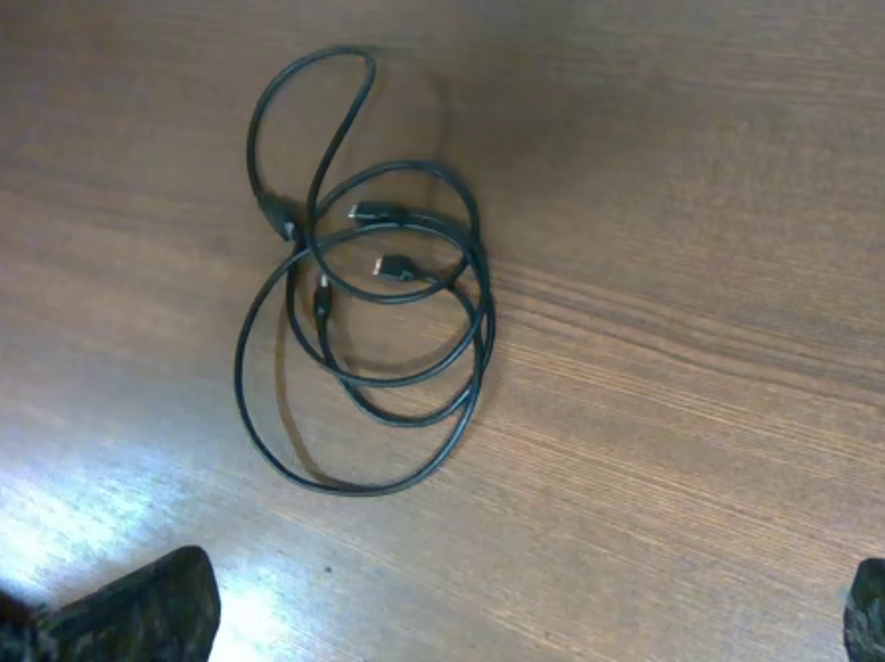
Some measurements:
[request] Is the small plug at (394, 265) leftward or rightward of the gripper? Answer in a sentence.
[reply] I'm going with left.
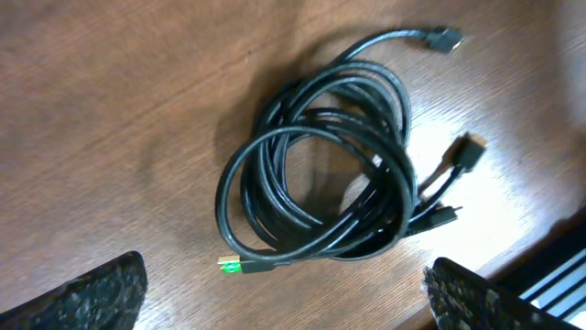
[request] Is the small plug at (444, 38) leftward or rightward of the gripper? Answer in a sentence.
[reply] I'm going with right.
